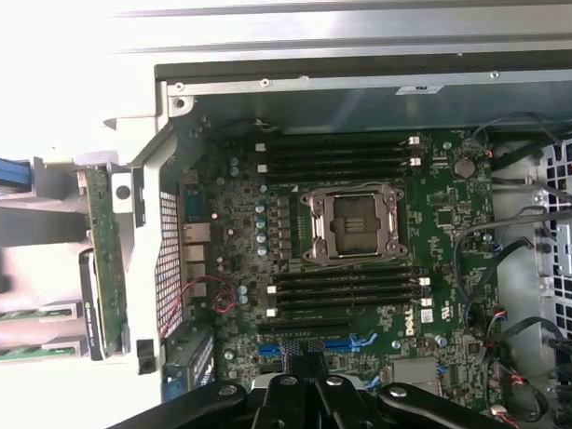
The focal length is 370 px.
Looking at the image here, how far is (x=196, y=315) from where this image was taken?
35.0 centimetres

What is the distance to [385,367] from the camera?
359mm

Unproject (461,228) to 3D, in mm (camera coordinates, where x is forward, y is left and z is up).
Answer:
(366, -176, -14)

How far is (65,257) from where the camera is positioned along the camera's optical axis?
0.36m

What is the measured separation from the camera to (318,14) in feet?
1.27

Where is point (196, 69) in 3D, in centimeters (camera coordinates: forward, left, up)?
(21.3, 5.2, 8.5)

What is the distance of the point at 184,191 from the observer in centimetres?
34.5

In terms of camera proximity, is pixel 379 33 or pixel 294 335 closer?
pixel 294 335

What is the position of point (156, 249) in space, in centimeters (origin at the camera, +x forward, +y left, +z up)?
(21.7, 7.7, -2.1)

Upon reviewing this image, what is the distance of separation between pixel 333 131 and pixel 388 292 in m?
0.17

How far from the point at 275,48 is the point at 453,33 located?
0.19m

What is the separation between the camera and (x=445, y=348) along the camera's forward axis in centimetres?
36.2

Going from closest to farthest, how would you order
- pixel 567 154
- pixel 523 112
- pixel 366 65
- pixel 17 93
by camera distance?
pixel 366 65, pixel 523 112, pixel 567 154, pixel 17 93

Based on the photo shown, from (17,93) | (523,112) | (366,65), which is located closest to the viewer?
(366,65)

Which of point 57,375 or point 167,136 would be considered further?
point 57,375

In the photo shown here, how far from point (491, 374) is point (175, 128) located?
1.222 feet

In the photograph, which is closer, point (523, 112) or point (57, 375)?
point (523, 112)

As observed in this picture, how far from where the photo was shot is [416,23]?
1.283 ft

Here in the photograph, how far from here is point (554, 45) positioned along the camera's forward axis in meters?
0.40

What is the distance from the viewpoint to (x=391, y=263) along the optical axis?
0.36 metres

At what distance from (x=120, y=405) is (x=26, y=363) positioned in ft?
0.34

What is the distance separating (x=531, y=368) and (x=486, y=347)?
0.07 meters

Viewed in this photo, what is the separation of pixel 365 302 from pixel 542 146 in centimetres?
24.2
